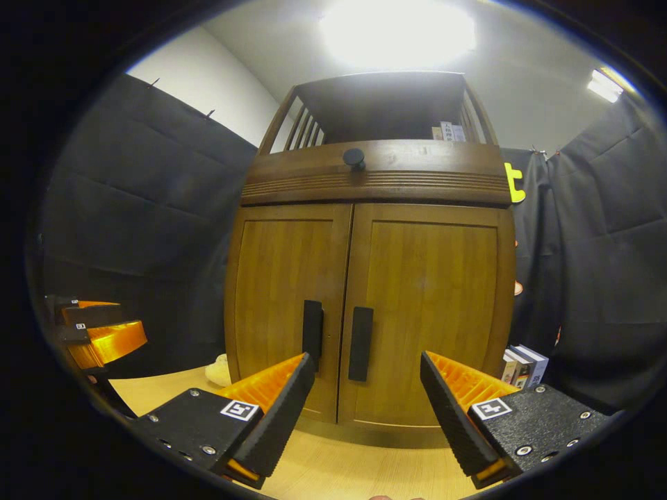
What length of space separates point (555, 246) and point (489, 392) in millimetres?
1004

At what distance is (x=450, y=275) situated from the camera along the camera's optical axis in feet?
0.999

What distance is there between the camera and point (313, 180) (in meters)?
0.426

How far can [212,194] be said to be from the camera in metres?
1.182

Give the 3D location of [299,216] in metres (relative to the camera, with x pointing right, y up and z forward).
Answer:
(-0.065, 0.072, 0.417)

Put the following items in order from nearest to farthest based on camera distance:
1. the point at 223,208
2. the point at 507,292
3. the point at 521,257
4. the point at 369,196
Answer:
the point at 507,292, the point at 369,196, the point at 521,257, the point at 223,208

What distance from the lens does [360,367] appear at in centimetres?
30.1

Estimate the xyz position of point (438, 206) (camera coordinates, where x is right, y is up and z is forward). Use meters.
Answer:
(0.171, 0.083, 0.331)

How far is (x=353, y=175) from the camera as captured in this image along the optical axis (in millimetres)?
399

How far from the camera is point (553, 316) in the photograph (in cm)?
51.8

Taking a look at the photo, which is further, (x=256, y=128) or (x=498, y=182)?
(x=256, y=128)

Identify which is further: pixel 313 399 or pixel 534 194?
pixel 534 194

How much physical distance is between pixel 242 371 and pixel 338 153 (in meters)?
0.579

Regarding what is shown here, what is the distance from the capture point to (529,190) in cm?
75.1

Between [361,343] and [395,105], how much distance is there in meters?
0.868

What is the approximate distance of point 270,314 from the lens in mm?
399

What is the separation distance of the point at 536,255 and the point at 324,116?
1.147 metres

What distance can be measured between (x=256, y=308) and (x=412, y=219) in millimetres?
349

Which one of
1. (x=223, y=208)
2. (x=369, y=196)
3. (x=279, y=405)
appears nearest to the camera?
(x=279, y=405)

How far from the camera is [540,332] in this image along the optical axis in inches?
21.74

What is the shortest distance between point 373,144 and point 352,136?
606 mm

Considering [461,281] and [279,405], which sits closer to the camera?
[279,405]

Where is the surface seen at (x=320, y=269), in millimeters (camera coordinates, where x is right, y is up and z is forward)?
(-23, -37, 382)
